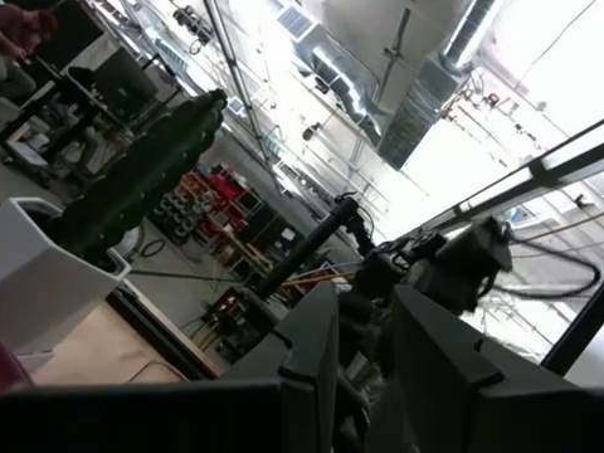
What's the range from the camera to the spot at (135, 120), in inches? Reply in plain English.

The camera is separated from the spot at (135, 120) by 163.0in.

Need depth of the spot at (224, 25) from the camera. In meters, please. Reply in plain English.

Seen from the camera, the spot at (224, 25) lies at a depth of 4.468m.

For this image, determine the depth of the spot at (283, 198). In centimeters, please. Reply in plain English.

The distance between the lens and the spot at (283, 198) is 478.3cm.

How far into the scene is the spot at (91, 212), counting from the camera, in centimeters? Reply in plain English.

The distance between the lens and the spot at (91, 212) is 44.4cm.

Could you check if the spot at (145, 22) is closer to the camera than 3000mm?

nope

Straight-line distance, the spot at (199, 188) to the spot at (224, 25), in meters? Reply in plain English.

The spot at (199, 188) and the spot at (224, 25) are 1.777m apart.

